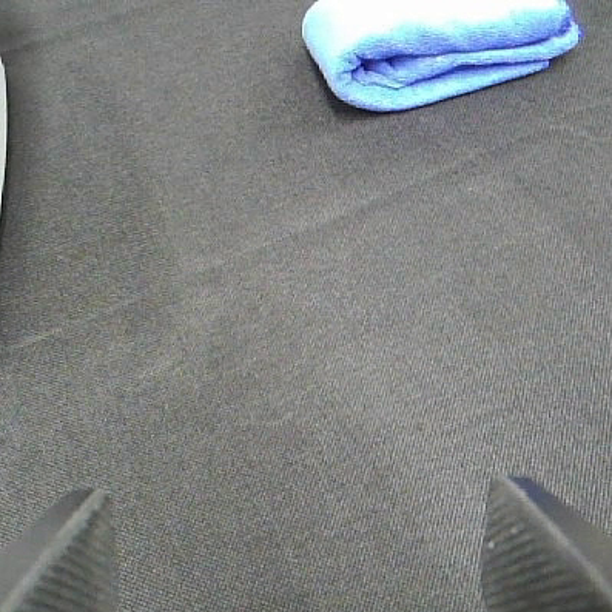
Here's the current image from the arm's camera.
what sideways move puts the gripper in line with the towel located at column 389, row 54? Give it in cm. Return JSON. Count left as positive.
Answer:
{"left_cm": -6.9}
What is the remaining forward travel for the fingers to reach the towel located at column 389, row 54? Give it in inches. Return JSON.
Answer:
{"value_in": 16.5}
